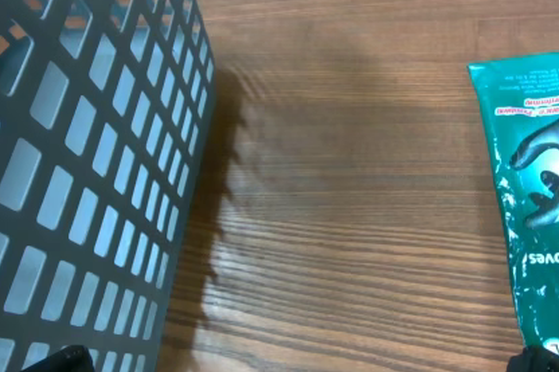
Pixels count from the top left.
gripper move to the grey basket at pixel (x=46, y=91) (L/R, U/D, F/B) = 10.7 cm left, 3.9 cm up, 11.0 cm forward.
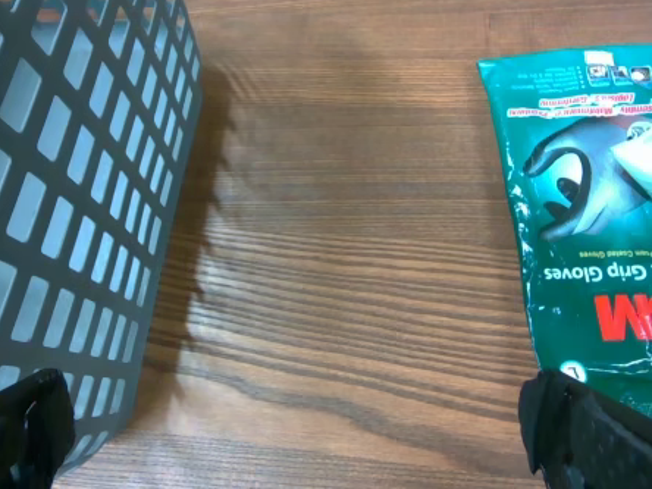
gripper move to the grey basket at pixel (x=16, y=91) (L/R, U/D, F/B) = 10.7 cm left, 3.9 cm up, 11.0 cm forward.
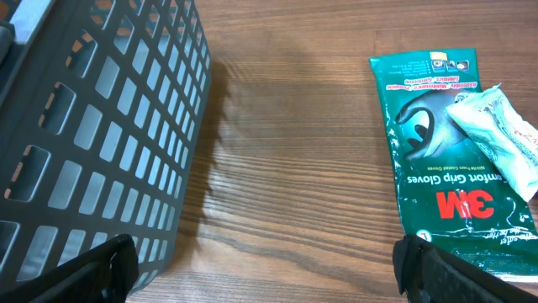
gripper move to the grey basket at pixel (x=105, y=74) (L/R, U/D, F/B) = 10.7 cm left, 4.0 cm up, 11.0 cm forward.
